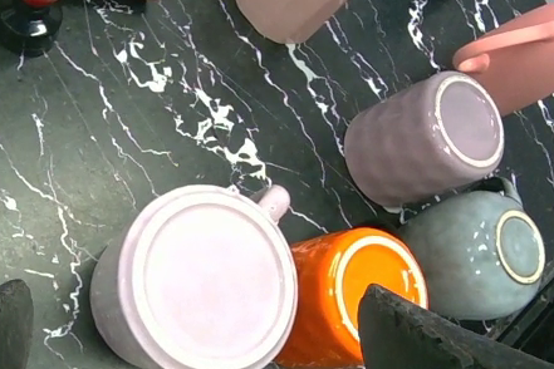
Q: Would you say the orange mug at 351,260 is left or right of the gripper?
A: right
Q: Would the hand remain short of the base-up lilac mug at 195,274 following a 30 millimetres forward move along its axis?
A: yes
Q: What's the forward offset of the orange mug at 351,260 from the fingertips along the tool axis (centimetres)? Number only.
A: 10.5
